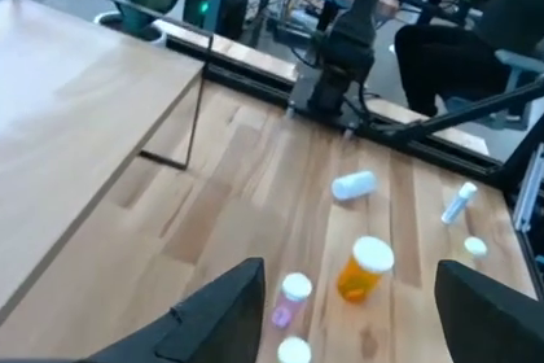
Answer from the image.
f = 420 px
> width of the orange bottle at pixel (371, 262)?
(1) 0.028 m (2) 0.041 m
2
> depth from camera for the small white bottle at pixel (356, 184)
(1) 0.603 m (2) 2.734 m (3) 5.823 m (4) 1.284 m
1
> How long is the orange bottle at pixel (371, 262) physically?
(1) 0.054 m (2) 0.080 m
2
> How far into the scene is the orange bottle at pixel (371, 262), counting from the camera?
(1) 0.440 m (2) 0.091 m (3) 0.200 m
1
